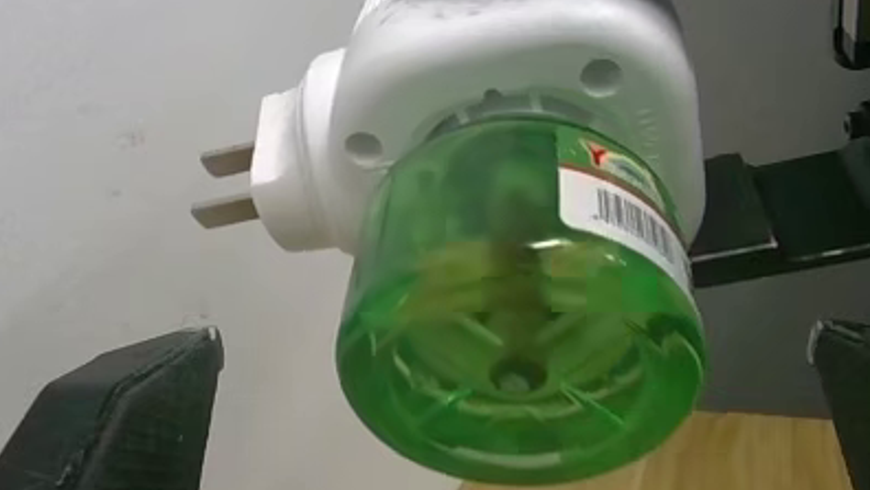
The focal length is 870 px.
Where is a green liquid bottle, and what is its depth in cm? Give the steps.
Pixel: (521, 341)
Opposite edges: (520, 119), (520, 482)
Apparent size = 482 - 119 = 363 px
Actual size ~ 4.3 cm
Distance = focal length * actual size / apparent size = 870 * 4.3 / 363 = 10.3 cm
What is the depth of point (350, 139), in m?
0.11
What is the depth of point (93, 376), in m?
0.08
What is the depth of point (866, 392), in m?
0.09
